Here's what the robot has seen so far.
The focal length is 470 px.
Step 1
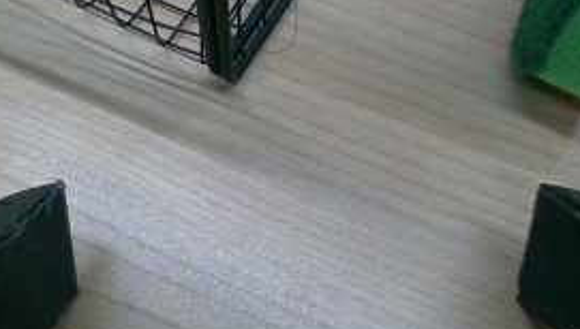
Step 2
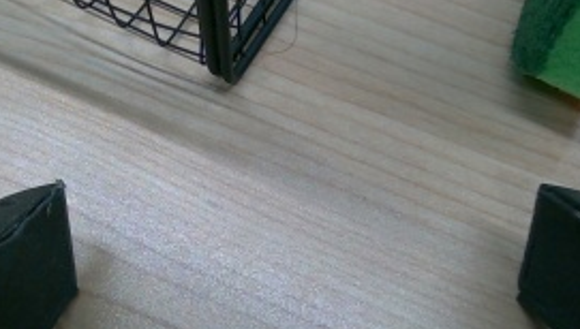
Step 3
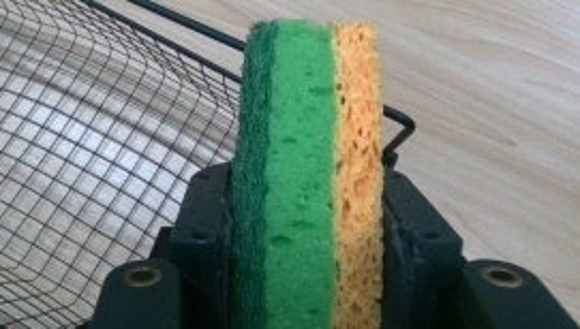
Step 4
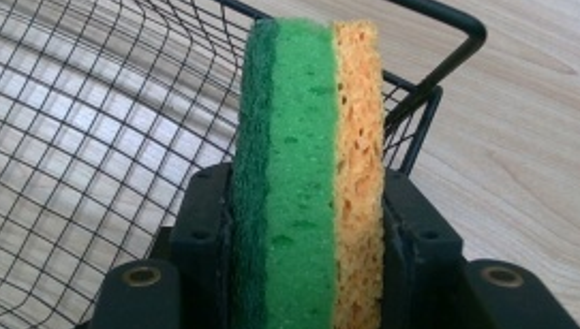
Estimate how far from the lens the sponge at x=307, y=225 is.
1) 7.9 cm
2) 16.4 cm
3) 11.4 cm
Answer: 1
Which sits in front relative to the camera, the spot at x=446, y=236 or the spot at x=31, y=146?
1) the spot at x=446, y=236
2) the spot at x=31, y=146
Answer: 1
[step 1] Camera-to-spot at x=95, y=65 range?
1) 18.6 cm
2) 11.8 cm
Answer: 2
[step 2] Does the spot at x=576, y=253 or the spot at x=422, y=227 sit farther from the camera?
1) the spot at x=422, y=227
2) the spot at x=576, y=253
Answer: 1
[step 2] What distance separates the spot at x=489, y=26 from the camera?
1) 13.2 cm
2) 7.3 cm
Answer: 1
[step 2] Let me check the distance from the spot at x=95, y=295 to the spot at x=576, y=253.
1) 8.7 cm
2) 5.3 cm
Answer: 1
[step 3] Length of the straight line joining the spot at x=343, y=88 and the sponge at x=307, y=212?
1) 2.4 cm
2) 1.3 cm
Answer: 1
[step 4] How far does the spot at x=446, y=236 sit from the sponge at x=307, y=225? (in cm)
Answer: 2.2 cm
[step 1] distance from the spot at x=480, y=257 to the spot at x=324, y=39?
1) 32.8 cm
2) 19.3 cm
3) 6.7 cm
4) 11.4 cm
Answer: 3
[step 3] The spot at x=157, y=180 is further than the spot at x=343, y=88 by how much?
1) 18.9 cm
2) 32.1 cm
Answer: 1
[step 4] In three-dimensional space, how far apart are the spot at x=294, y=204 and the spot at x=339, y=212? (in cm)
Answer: 0.8 cm
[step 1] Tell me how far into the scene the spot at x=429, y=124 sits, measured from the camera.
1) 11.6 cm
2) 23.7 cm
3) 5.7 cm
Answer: 1
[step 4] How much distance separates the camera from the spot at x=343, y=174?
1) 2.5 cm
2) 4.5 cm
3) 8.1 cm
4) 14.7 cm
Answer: 3
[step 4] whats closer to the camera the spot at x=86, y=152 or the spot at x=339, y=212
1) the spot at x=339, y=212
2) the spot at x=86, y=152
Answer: 1
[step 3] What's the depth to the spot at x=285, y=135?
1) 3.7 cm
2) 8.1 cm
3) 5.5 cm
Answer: 2
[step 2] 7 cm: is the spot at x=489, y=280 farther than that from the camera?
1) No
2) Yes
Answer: 2
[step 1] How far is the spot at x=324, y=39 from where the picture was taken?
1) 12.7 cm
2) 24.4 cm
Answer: 1
